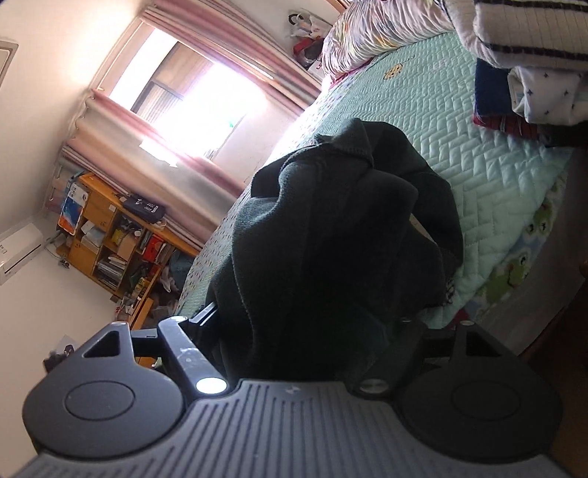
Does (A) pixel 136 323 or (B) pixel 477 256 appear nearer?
(B) pixel 477 256

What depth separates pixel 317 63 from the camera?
2059mm

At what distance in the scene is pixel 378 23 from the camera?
643 mm

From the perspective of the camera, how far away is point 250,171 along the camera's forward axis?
2.697 metres

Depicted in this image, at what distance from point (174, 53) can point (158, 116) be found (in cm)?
85.1

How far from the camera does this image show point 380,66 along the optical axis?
72.8 centimetres

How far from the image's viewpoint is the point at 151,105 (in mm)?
2883

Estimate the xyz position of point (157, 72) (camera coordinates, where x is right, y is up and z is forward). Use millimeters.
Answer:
(-1741, 2123, 2711)

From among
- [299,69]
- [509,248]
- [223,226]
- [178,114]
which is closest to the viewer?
[509,248]

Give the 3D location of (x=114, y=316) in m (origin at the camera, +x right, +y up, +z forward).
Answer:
(-1.852, -0.795, 2.331)

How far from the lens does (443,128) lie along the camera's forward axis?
0.945 feet

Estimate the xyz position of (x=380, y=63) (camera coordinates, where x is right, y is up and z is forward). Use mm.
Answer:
(293, 590, 759)

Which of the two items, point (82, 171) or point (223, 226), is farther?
point (82, 171)

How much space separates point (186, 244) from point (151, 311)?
0.788m

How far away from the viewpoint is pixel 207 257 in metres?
1.530

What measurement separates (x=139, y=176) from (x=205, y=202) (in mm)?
763

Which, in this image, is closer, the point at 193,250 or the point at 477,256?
the point at 477,256

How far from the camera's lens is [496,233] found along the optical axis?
170 mm

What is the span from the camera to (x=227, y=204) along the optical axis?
2.657m

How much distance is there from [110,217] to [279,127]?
1.899m

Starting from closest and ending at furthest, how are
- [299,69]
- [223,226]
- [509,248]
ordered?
[509,248] → [223,226] → [299,69]

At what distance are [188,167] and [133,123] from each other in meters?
0.781

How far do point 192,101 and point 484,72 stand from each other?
334.6 cm
